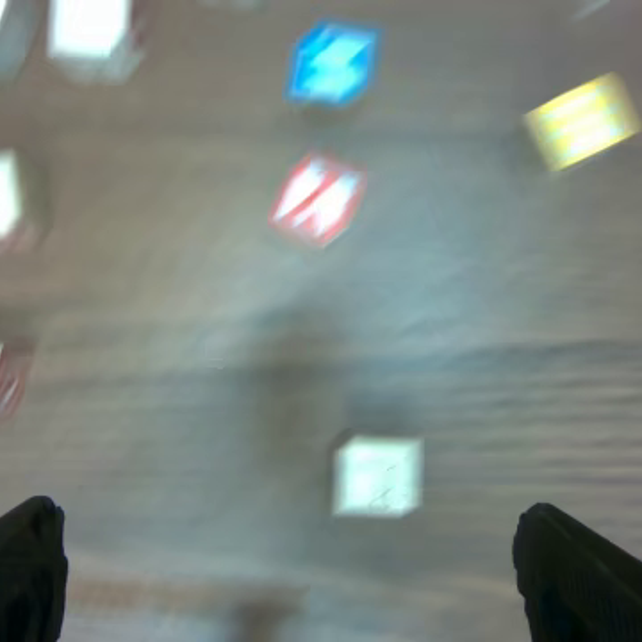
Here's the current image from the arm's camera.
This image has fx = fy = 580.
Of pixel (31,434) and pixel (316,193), pixel (31,434) is lower.
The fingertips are 18 centimeters off the table.
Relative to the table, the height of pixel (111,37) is 3 centimeters.
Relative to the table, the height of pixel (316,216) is 3 centimeters.
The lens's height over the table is 28 centimeters.
